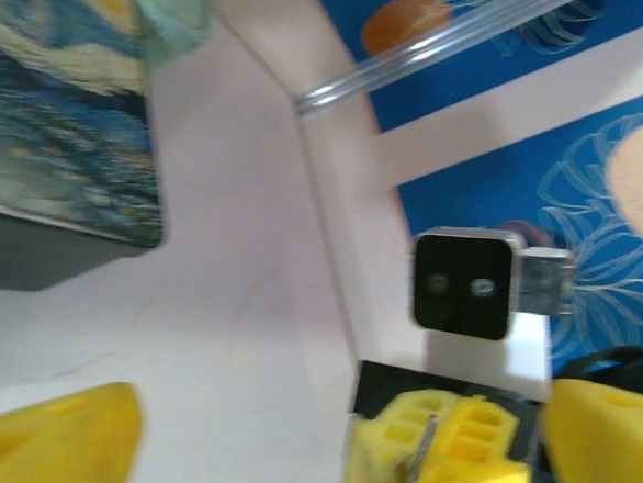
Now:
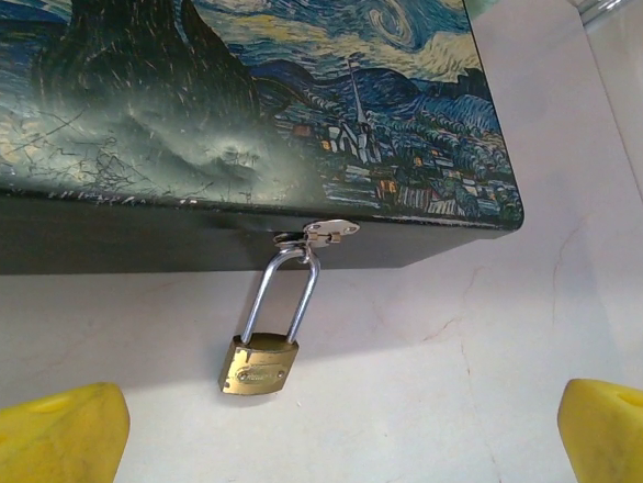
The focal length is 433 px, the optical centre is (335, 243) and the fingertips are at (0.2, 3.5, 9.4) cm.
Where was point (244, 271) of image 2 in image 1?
out of view
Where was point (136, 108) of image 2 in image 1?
out of view
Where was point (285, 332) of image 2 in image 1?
out of view
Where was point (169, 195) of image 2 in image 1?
out of view
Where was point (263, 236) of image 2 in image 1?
out of view
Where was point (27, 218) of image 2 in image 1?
out of view
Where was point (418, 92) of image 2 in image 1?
[41, 87]
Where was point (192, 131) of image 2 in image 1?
out of view
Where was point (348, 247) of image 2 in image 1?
out of view
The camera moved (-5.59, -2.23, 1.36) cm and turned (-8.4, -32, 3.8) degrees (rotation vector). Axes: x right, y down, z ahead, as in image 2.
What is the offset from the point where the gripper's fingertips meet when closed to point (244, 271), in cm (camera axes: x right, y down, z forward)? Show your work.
Same point in image 1: out of view, so can't triangulate
Estimated depth ≈ 21.5 cm
Right of the camera = (x − centre x) × depth / focal length = (244 − 335) × 21.5 / 433 = -4.5 cm
Down from the camera = (y − centre y) × depth / focal length = (271 − 243) × 21.5 / 433 = 1.4 cm
Offset = (right, down, depth) − fingertips = (-4.5, 1.4, 21.5) − (0.2, 3.5, 9.4) = (-4.7, -2.1, 12.1) cm
Would closing now pinch that exact spot? no
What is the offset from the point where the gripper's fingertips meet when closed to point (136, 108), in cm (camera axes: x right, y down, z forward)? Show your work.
Same point in image 1: out of view, so can't triangulate
Estimated depth ≈ 11.7 cm
Right of the camera = (x − centre x) × depth / focal length = (136 − 335) × 11.7 / 433 = -5.4 cm
Down from the camera = (y − centre y) × depth / focal length = (108 − 243) × 11.7 / 433 = -3.6 cm
Offset = (right, down, depth) − fingertips = (-5.4, -3.6, 11.7) − (0.2, 3.5, 9.4) = (-5.6, -7.1, 2.3) cm
Would closing now pinch that exact spot? no
